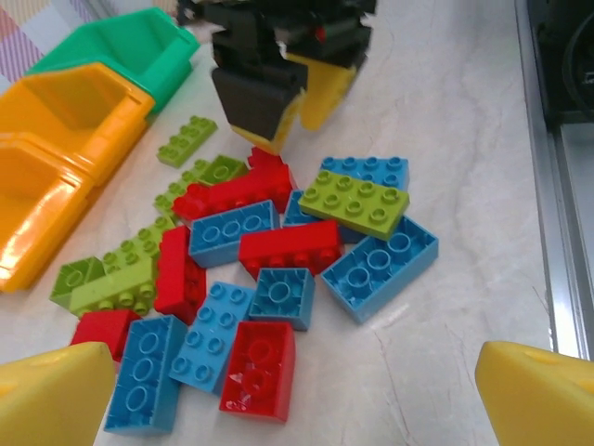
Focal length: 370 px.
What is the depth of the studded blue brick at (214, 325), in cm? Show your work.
Real size ≈ 6.2 cm
Edges: (193, 386), (229, 284)
Apparent size = √((229 − 193)² + (386 − 284)²) = 108 px
Depth = focal length × real size ÷ apparent size = 370 × 6.2 ÷ 108 = 21.2 cm
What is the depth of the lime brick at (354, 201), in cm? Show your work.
Real size ≈ 6.2 cm
Edges: (309, 187), (400, 217)
Apparent size = √((400 − 309)² + (217 − 187)²) = 96 px
Depth = focal length × real size ÷ apparent size = 370 × 6.2 ÷ 96 = 23.9 cm
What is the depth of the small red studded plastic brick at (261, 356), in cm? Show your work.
Real size ≈ 4.8 cm
Edges: (252, 418), (266, 323)
Apparent size = √((266 − 252)² + (418 − 323)²) = 96 px
Depth = focal length × real size ÷ apparent size = 370 × 4.8 ÷ 96 = 18.5 cm
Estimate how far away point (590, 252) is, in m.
0.20
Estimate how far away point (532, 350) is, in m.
0.08
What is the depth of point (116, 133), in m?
0.38
